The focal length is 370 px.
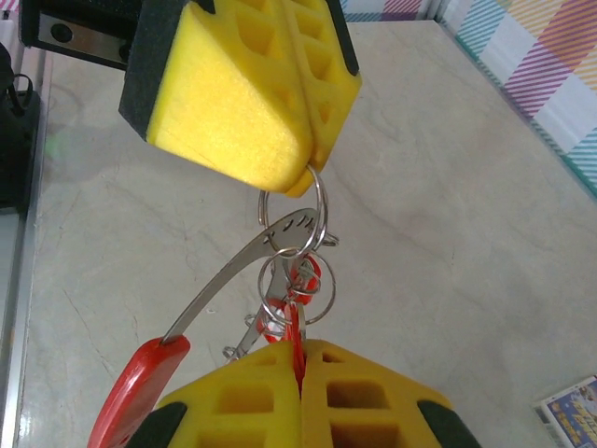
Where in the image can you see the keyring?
(323,209)

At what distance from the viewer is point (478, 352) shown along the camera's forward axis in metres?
0.371

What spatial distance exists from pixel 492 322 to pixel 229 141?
0.404 meters

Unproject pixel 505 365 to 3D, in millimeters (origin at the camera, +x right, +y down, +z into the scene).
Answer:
(213, 141, 367)

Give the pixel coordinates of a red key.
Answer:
(296, 341)

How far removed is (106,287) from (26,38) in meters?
0.294

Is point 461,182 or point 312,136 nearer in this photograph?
point 312,136

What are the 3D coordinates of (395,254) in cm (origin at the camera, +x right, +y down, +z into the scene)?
(11.8, 3.4, 42.5)

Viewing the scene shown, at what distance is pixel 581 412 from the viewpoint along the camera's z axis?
332 millimetres

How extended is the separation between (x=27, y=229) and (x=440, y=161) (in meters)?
0.521

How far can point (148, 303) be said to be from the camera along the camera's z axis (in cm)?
35.8

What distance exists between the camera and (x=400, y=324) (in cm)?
37.8

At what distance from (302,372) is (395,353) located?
31.8cm

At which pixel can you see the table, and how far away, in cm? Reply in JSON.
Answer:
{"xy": [449, 187], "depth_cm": 49.5}

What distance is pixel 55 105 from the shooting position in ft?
1.614

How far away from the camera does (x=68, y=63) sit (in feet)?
1.782

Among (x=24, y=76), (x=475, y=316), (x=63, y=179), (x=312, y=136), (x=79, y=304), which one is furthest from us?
(x=24, y=76)

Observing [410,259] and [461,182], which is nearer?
[410,259]

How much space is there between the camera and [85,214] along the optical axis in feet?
1.328

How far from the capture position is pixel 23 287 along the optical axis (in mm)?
352

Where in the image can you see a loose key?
(207, 296)
